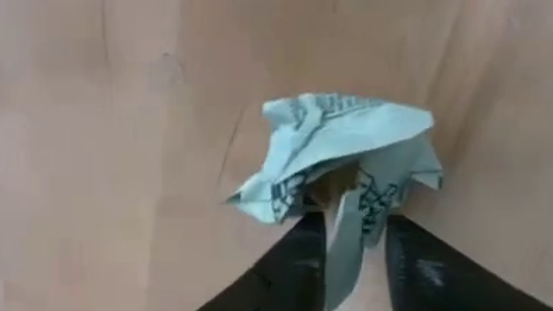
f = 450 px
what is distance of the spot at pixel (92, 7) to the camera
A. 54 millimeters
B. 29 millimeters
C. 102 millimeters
C.
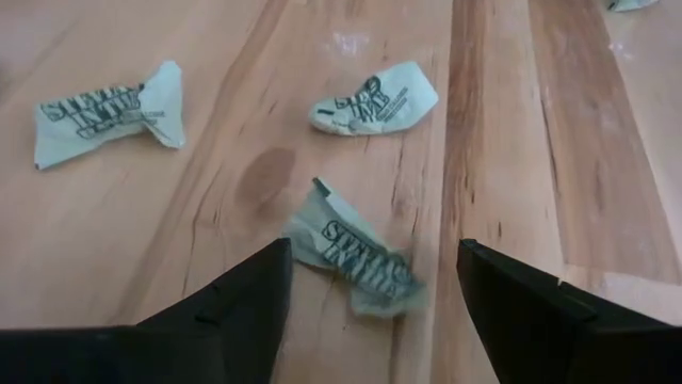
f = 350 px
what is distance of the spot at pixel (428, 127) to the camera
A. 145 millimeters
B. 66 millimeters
A.
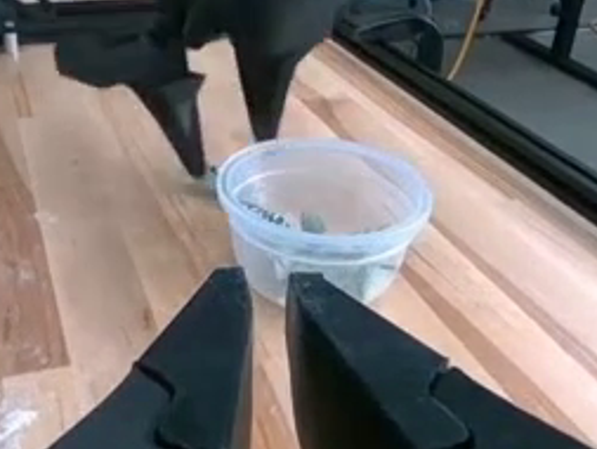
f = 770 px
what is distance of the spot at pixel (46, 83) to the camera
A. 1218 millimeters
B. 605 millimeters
B.
